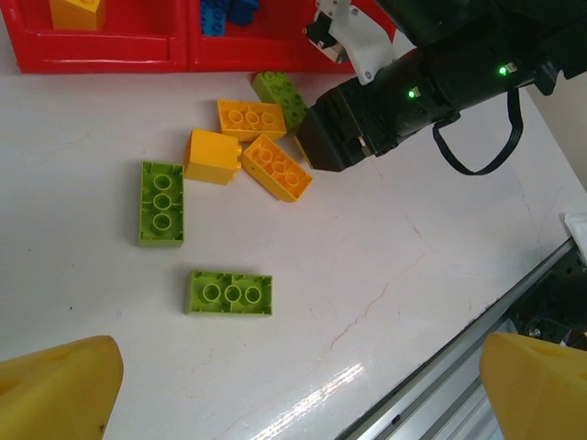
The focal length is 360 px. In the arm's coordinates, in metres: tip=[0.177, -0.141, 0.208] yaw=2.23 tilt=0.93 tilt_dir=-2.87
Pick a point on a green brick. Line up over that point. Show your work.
Green brick: pixel (161, 179)
Spot straight below the gripper: (175, 360)
Error right in the picture ≈ -0.028 m
Error up in the picture ≈ 0.130 m
Picture right, in the arm's axes = (cos(yaw), sin(yaw)) = (cos(2.23), sin(2.23)) = (-0.612, 0.790)
Picture up, in the arm's axes = (-sin(yaw), cos(yaw)) = (-0.790, -0.612)
Move = error right * picture right + error up * picture up = -0.028 * (-0.612, 0.790) + 0.130 * (-0.790, -0.612) = (-0.086, -0.102) m
Goal = tip + move = (0.177, -0.141) + (-0.086, -0.102) = (0.091, -0.243) m
Distance to move = sqrt((-0.086)^2 + (-0.102)^2) = 0.133 m
Lined up before moving (within 0.02 m)? 0.133 >= 0.02, so no
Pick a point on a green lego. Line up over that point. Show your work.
Green lego: pixel (273, 87)
Spot straight below the gripper: (175, 360)
Error right in the picture ≈ 0.061 m
Error up in the picture ≈ 0.250 m
Picture right, in the arm's axes = (cos(yaw), sin(yaw)) = (cos(2.23), sin(2.23)) = (-0.612, 0.790)
Picture up, in the arm's axes = (-sin(yaw), cos(yaw)) = (-0.790, -0.612)
Move = error right * picture right + error up * picture up = 0.061 * (-0.612, 0.790) + 0.250 * (-0.790, -0.612) = (-0.235, -0.105) m
Goal = tip + move = (0.177, -0.141) + (-0.235, -0.105) = (-0.058, -0.246) m
Distance to move = sqrt((-0.235)^2 + (-0.105)^2) = 0.257 m
Lined up before moving (within 0.02 m)? 0.257 >= 0.02, so no
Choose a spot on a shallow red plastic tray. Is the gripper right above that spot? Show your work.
Shallow red plastic tray: pixel (143, 37)
Spot straight below the gripper: (175, 360)
Error right in the picture ≈ -0.060 m
Error up in the picture ≈ 0.235 m
Picture right, in the arm's axes = (cos(yaw), sin(yaw)) = (cos(2.23), sin(2.23)) = (-0.612, 0.790)
Picture up, in the arm's axes = (-sin(yaw), cos(yaw)) = (-0.790, -0.612)
Move = error right * picture right + error up * picture up = -0.060 * (-0.612, 0.790) + 0.235 * (-0.790, -0.612) = (-0.149, -0.191) m
Goal = tip + move = (0.177, -0.141) + (-0.149, -0.191) = (0.028, -0.332) m
Distance to move = sqrt((-0.149)^2 + (-0.191)^2) = 0.242 m
Lined up (within 0.02 m)? 0.242 >= 0.02, so no
